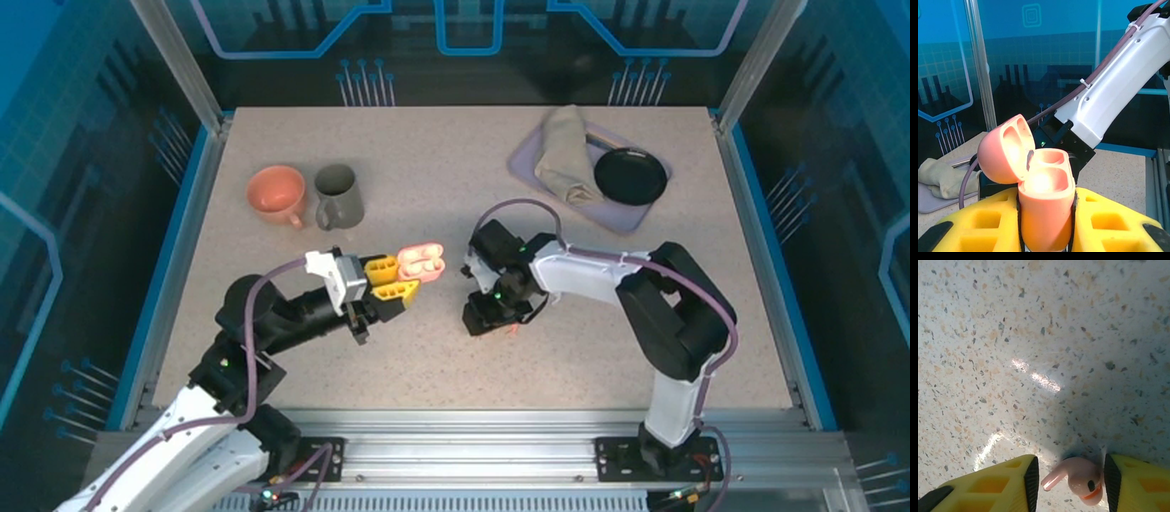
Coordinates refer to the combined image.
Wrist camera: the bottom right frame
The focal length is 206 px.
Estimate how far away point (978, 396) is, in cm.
11.0
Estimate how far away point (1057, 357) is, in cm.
8.6
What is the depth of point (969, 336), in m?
0.100
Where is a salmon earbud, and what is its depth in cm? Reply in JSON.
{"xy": [1081, 482], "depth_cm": 8.6}
